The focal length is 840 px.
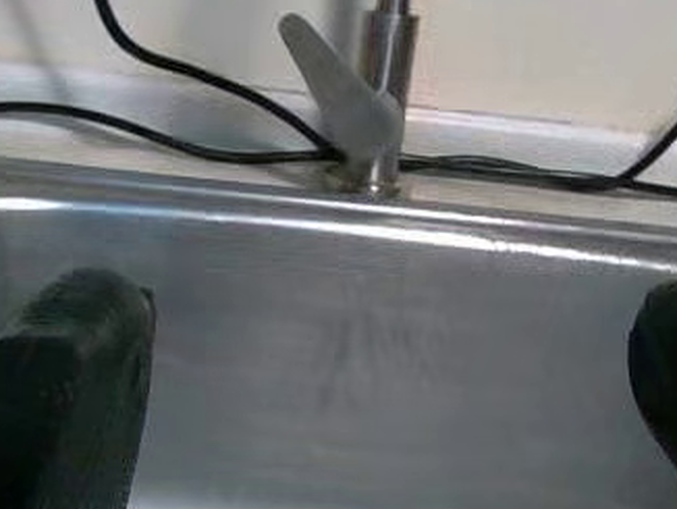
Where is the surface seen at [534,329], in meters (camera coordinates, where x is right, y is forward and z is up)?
(0.096, 0.402, -0.036)

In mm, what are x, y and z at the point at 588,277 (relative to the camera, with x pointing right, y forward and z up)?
(120, 395, -10)

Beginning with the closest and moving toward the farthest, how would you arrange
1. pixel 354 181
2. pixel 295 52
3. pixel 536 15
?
pixel 295 52
pixel 354 181
pixel 536 15

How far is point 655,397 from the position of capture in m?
0.097

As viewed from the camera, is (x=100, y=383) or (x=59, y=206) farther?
(x=59, y=206)

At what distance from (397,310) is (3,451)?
0.340 metres

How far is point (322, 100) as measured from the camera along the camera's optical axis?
1.265ft

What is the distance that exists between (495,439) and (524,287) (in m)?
0.081

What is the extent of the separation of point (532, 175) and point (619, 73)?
8.1cm

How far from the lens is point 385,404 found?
41.1cm

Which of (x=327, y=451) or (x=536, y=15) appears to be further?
(x=536, y=15)

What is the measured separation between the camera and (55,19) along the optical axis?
45.8 centimetres

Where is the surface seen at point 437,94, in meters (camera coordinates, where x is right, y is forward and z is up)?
(0.058, 0.480, 0.094)

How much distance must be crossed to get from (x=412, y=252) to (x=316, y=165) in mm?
95

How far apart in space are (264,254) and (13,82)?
0.632 feet

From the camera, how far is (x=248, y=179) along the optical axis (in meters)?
0.436

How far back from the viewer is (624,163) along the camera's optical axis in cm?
48.6

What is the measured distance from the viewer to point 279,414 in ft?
1.342

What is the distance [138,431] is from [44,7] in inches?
16.49

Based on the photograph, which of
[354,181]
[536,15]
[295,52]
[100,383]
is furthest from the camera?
[536,15]

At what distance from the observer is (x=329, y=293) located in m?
0.395

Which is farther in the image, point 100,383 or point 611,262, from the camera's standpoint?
point 611,262

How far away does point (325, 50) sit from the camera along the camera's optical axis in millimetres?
371
